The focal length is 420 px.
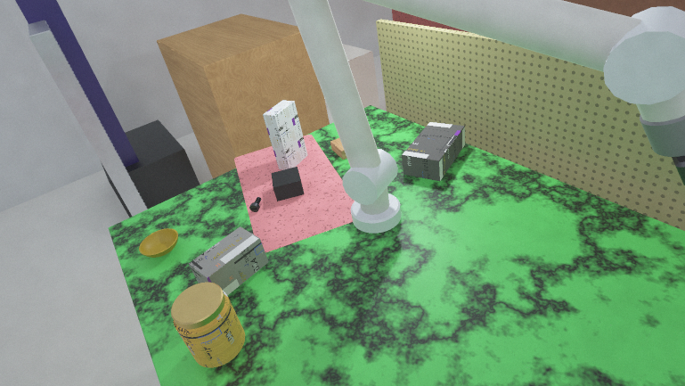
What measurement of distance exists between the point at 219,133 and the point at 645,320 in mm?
1812

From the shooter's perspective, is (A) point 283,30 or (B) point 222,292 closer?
(B) point 222,292

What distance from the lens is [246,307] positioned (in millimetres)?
771

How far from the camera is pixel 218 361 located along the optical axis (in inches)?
26.29

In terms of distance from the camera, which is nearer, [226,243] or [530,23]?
[530,23]

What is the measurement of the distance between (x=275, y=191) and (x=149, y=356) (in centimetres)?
134.7

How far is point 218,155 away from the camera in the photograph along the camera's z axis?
7.568 feet

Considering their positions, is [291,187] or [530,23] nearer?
[530,23]

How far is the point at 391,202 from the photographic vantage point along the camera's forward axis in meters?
0.893

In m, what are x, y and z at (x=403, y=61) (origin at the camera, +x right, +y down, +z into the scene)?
(0.181, -0.397, 1.266)

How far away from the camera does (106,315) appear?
213.8cm

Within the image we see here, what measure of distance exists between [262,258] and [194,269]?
0.426 ft

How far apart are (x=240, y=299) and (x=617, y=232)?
0.699 meters

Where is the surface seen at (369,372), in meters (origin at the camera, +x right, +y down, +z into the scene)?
(0.039, 0.266, 0.632)

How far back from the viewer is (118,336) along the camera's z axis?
6.598 ft

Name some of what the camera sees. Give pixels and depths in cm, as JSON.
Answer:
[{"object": "box", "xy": [434, 151], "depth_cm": 98.9}, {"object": "jar", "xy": [207, 324], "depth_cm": 62.8}, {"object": "bowl", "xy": [159, 242], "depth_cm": 96.5}]

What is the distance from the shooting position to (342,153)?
1.126 meters

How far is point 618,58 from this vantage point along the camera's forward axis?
456 millimetres
